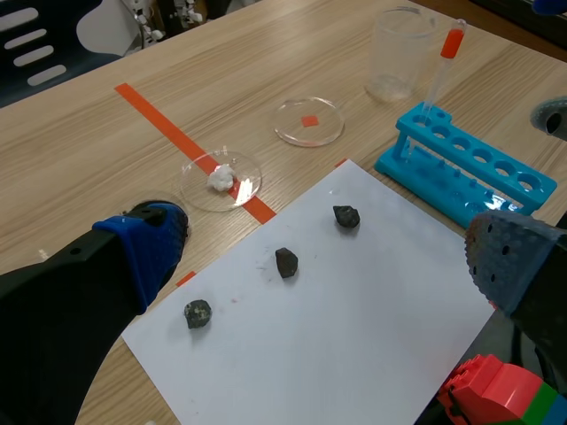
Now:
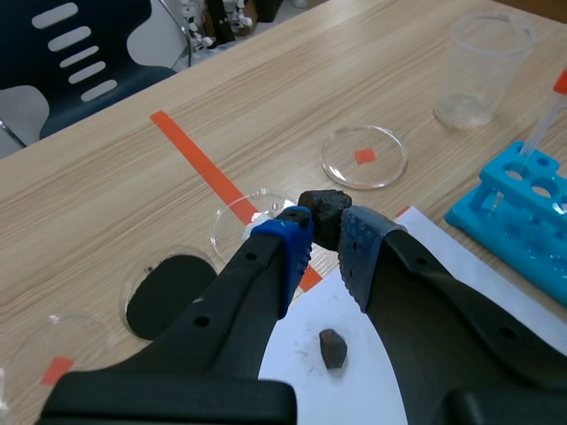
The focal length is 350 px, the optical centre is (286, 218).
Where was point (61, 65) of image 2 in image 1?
[6, 46]
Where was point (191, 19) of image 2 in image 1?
[140, 12]
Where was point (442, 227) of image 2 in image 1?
[372, 174]
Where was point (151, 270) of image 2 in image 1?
[125, 213]
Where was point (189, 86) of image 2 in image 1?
[150, 63]
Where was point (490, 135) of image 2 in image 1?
[410, 106]
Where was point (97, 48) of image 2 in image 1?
[44, 31]
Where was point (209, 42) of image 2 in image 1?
[159, 35]
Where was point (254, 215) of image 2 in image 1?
[216, 167]
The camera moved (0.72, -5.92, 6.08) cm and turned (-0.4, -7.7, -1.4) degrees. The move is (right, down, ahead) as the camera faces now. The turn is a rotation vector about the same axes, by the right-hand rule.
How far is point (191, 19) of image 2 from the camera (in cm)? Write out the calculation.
Match in image 1: (140, 12)
Lens distortion: small
Corrected for the turn = (140, 12) rotated by (0.4, 7.7, 1.4) degrees = (197, 15)
Disparity in x = 197 - 191 = 6 px, too small to triangulate
Depth by eye: about 168.3 cm
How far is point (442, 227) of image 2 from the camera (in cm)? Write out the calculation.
Match in image 1: (372, 174)
Lens distortion: small
Corrected for the turn = (372, 174) rotated by (0.4, 7.7, 1.4) degrees = (425, 172)
Disparity in y = 172 - 227 = -55 px
Pixels from centre = 172 - 218 = -46 px
Depth = (focal length * move down - pixels from centre * move ahead) / disparity = (350 * (-5.92) - (-46) * 6.08) / (-55) = (-2072 - (-279.68)) / (-55) = -1792.32 / (-55) = 32.6 cm
